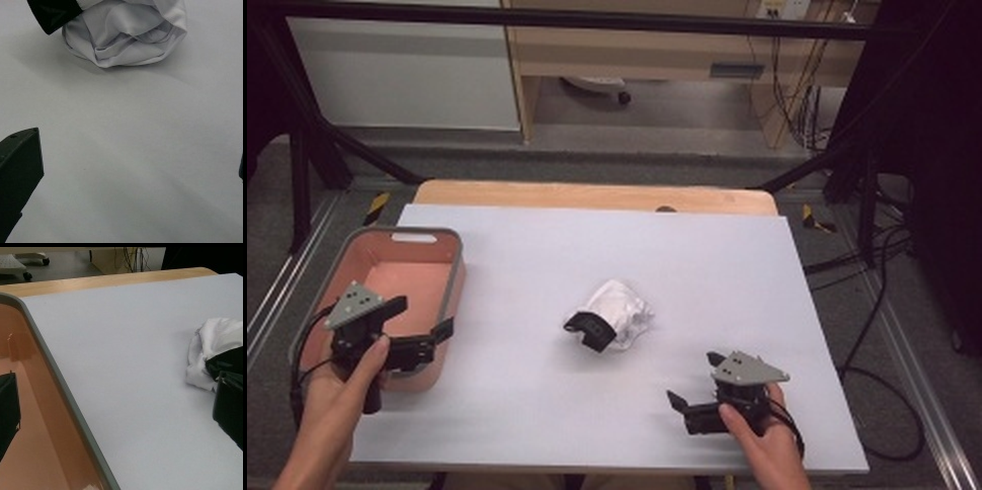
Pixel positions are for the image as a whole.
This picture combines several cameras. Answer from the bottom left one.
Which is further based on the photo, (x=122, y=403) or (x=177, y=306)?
(x=177, y=306)

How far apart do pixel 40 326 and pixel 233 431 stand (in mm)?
311

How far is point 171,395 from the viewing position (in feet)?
0.954

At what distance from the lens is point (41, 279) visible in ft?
5.603

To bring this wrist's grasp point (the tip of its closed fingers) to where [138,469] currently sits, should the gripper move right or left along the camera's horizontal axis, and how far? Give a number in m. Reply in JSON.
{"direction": "right", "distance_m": 0.021}

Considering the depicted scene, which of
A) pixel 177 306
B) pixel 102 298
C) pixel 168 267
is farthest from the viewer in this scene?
pixel 168 267

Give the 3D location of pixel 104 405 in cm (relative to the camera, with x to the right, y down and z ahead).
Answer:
(-2.0, 4.3, 25.7)

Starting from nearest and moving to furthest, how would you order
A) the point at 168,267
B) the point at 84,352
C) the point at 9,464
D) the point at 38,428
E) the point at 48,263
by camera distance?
1. the point at 9,464
2. the point at 38,428
3. the point at 84,352
4. the point at 168,267
5. the point at 48,263

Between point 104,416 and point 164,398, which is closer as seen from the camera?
point 104,416

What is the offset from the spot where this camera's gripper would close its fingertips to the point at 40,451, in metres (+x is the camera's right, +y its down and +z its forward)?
(-0.072, 0.072, 0.087)

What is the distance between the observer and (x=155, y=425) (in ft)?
0.829

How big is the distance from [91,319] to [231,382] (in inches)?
12.35

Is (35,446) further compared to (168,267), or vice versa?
(168,267)

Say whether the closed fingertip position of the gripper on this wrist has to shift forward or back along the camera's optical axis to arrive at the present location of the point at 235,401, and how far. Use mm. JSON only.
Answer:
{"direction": "back", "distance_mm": 29}

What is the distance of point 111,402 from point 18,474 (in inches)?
4.87

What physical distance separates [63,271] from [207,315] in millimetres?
1749

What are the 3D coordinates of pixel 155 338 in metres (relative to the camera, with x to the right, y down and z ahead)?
(0.054, -0.049, 0.370)

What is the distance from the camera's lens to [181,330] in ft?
1.324

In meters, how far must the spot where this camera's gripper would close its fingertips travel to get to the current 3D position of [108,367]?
0.188

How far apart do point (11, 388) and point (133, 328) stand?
314 millimetres

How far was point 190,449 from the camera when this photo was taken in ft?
0.796

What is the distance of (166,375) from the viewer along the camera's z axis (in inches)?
12.40

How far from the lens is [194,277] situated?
1.942 ft

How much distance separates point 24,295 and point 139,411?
33.3 centimetres

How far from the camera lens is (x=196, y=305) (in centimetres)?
48.4

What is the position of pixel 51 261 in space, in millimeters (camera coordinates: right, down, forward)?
(-661, -1005, 1989)

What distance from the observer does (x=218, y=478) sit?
8.92 inches
